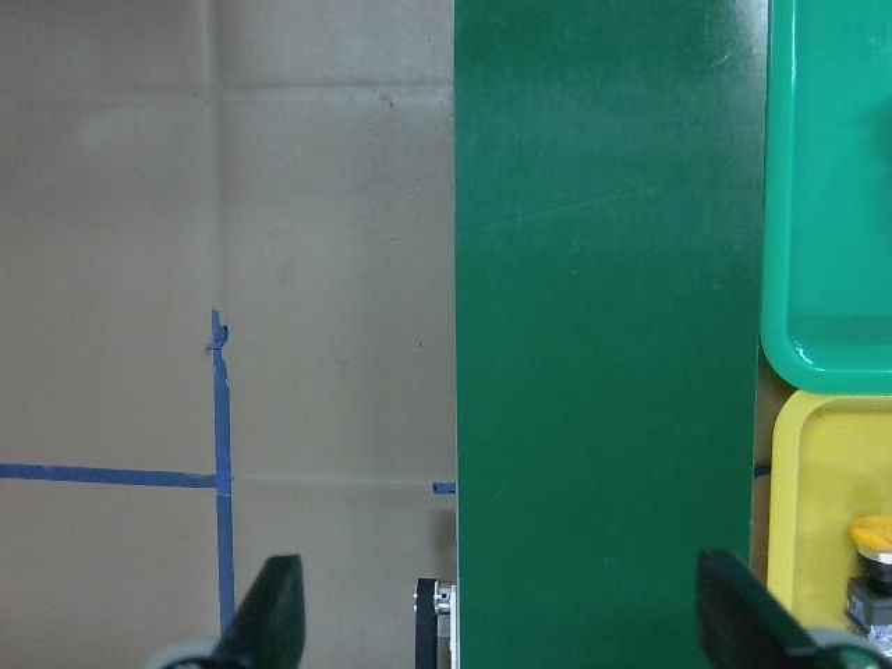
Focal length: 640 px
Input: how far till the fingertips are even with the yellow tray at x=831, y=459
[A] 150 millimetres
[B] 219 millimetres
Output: B
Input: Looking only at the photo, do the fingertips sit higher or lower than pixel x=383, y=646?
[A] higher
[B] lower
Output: A
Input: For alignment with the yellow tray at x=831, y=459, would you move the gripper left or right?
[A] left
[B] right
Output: B
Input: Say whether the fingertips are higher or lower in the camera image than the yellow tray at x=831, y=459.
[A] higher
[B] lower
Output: B
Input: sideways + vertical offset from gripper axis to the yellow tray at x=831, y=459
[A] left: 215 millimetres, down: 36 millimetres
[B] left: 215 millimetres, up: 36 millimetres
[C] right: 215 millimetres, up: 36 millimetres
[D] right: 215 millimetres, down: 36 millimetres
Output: D
